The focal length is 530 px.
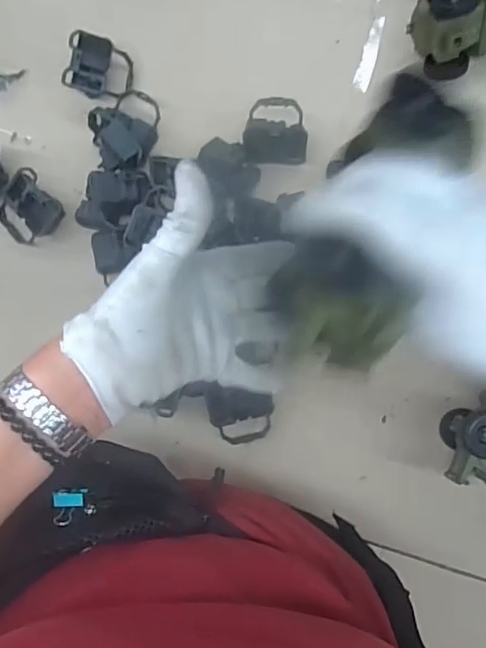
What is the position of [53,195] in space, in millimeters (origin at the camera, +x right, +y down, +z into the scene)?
(-225, -152, 634)

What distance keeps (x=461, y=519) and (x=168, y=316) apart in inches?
17.65

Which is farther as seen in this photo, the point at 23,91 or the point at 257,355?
the point at 23,91

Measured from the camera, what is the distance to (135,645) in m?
0.21

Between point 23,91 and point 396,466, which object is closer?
point 396,466

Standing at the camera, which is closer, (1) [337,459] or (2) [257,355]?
(2) [257,355]

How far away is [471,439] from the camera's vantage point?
1.695ft

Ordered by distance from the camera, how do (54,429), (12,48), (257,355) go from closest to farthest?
(54,429), (257,355), (12,48)

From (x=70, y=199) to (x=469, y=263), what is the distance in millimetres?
505

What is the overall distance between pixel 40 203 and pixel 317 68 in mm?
351

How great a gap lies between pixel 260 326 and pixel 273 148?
0.998ft

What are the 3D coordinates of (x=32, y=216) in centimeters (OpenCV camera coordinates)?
(-24.3, -12.3, 61.5)

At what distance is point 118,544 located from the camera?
1.075 ft

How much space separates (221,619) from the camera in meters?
0.24

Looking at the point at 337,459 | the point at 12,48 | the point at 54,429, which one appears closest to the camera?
the point at 54,429

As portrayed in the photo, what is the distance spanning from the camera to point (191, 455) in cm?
59.6

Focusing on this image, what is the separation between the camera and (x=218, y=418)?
567mm

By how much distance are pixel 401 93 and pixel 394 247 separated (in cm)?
12.5

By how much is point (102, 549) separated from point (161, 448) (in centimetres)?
27.2

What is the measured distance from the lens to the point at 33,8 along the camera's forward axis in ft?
2.16

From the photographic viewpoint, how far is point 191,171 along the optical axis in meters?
0.28

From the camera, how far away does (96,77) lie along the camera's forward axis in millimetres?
624

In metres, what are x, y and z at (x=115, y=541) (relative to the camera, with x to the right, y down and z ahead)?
(-0.081, 0.138, 0.329)
